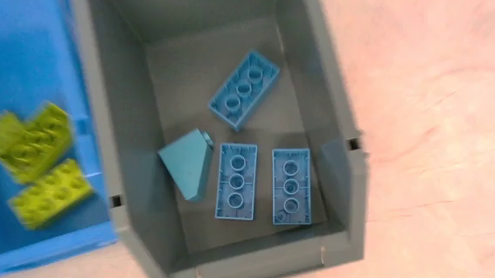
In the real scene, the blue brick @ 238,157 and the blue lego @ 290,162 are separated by 4 centimetres, point to point.
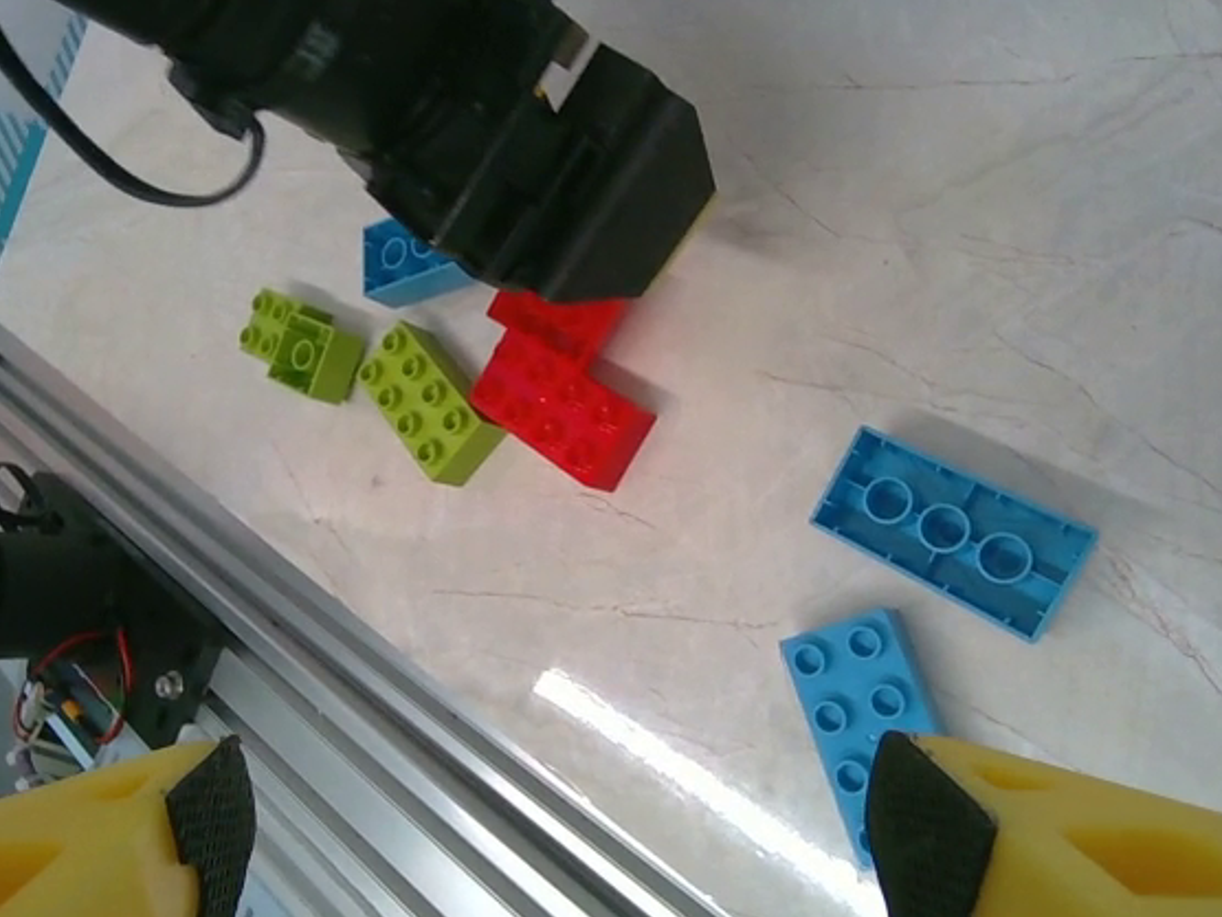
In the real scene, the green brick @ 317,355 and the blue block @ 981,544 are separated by 27 centimetres, point to point.
